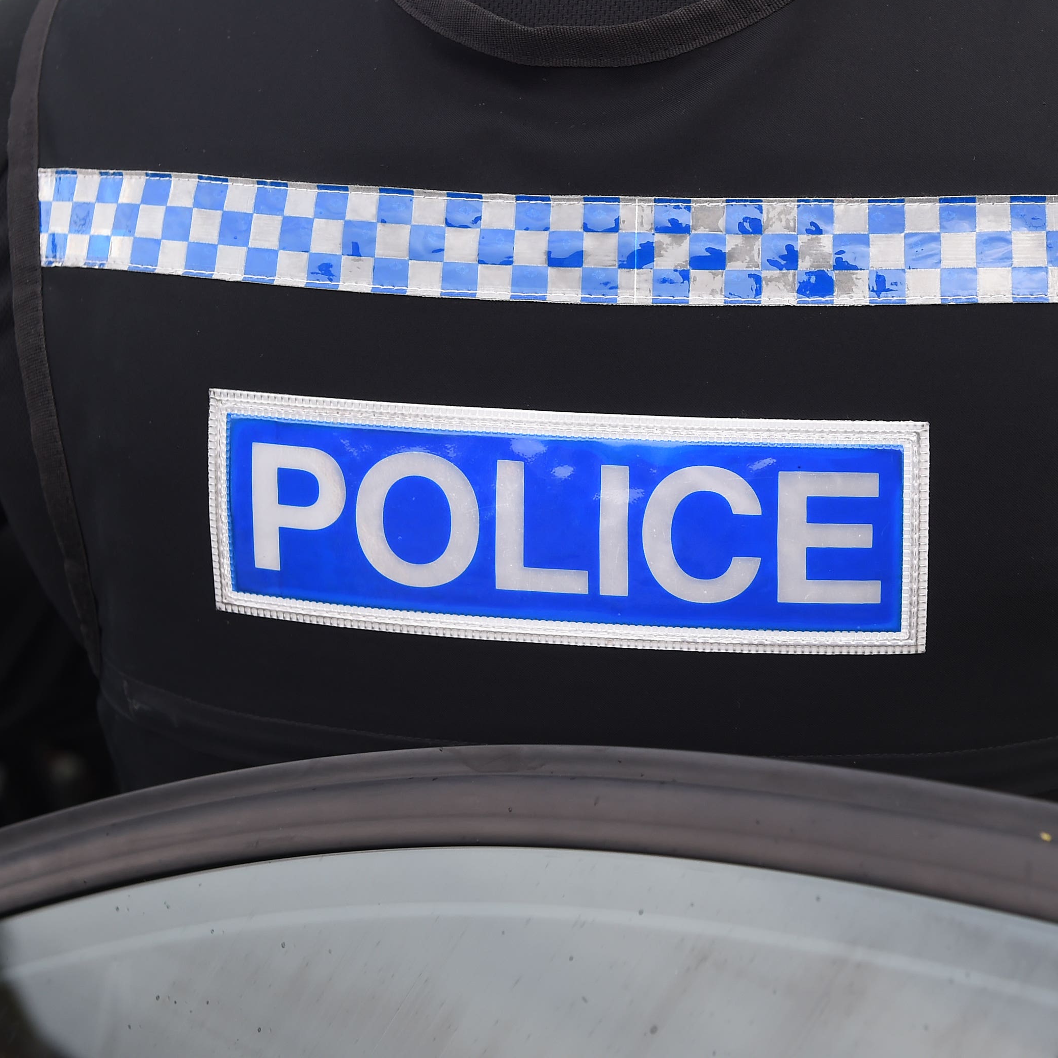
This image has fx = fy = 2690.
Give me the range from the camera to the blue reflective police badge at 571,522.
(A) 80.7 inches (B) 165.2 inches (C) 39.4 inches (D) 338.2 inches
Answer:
C
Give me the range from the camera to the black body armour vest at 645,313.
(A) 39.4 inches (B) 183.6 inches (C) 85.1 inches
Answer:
A
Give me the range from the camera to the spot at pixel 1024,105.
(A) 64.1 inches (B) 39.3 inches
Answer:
B
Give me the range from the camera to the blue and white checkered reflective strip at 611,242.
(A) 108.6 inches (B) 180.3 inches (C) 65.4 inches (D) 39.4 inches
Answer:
D
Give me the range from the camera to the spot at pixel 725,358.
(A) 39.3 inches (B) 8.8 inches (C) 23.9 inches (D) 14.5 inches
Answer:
A
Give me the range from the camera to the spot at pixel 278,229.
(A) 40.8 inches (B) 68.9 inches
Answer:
A
